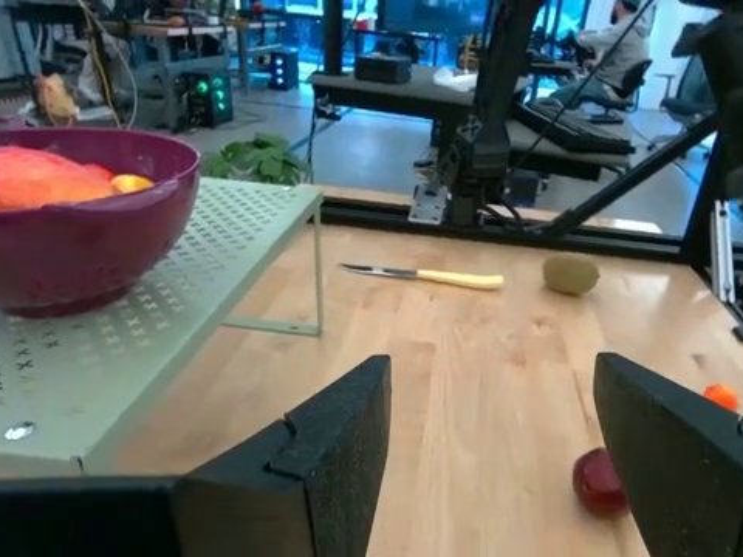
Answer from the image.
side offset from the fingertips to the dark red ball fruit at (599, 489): right: 96 mm
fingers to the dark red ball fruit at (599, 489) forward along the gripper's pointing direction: 175 mm
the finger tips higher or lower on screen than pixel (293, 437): higher
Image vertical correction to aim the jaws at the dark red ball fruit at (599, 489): down
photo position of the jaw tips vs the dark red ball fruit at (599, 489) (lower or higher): higher
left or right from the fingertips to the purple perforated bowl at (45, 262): left
